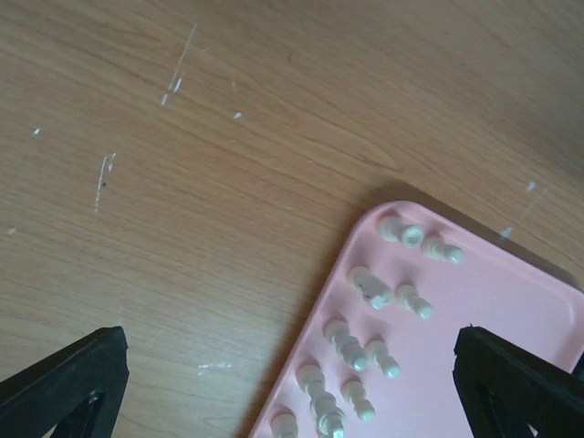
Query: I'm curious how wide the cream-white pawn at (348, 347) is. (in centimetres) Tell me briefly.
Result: The cream-white pawn at (348, 347) is roughly 1.4 centimetres across.
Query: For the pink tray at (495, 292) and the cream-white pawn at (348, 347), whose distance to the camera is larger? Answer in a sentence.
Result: Of the pink tray at (495, 292) and the cream-white pawn at (348, 347), the more distant from the viewpoint is the pink tray.
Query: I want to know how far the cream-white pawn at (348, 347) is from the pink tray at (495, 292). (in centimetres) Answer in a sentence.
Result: Taking depth into account, the cream-white pawn at (348, 347) and the pink tray at (495, 292) are 13.2 centimetres apart.
